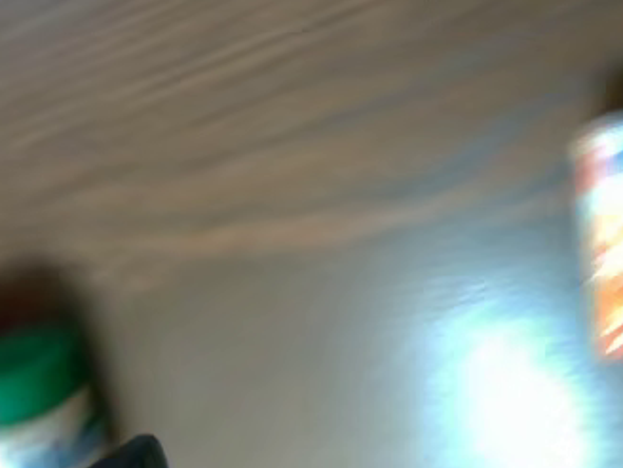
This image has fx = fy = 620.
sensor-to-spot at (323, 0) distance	22cm.
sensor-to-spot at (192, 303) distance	29cm.
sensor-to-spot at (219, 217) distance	27cm.
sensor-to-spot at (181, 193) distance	28cm.
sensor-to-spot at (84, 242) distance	31cm.
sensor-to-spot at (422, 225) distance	23cm.
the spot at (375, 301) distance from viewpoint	25cm.
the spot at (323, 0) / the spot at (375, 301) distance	11cm.
